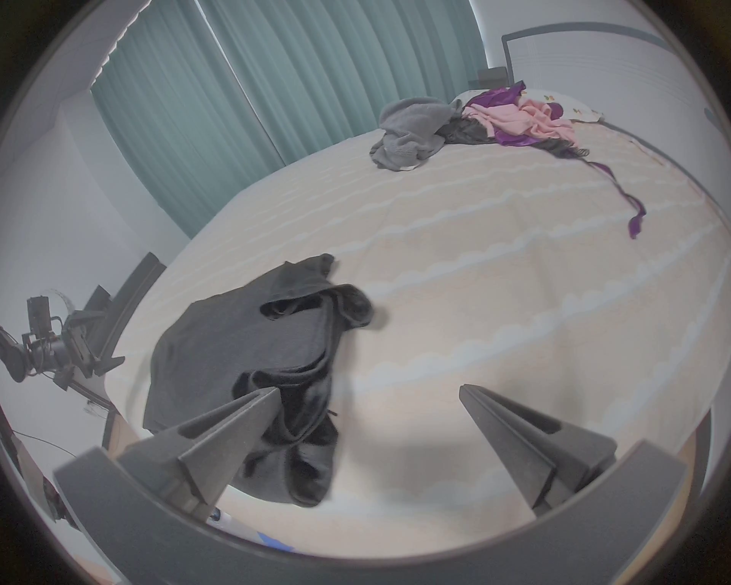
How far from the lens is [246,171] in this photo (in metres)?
1.392

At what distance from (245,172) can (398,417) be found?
2.020 m

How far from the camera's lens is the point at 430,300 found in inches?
5.70

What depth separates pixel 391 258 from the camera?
0.616ft

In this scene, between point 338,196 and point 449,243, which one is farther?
point 338,196

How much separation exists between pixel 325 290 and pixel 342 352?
48 millimetres

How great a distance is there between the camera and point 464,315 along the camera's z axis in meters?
0.127

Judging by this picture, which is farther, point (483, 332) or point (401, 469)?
point (483, 332)

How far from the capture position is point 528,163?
22.6 centimetres

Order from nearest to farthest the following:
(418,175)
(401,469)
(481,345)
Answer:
(401,469), (481,345), (418,175)

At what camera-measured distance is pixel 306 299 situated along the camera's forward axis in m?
0.146

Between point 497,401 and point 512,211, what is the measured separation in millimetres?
196

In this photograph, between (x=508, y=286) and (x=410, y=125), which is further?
(x=410, y=125)

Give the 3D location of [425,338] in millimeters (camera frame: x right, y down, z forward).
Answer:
(41, 30, 128)

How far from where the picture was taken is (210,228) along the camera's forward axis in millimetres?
745

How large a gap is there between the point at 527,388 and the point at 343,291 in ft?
0.424

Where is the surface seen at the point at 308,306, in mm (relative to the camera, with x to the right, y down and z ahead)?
(-44, 11, 151)

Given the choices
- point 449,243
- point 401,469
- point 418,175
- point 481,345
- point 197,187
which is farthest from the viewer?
point 197,187

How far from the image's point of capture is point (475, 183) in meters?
0.227

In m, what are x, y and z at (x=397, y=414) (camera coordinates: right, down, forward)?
(0.019, 0.071, 0.103)

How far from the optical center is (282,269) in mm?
194

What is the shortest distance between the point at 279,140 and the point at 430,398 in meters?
1.815

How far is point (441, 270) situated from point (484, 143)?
0.399 metres
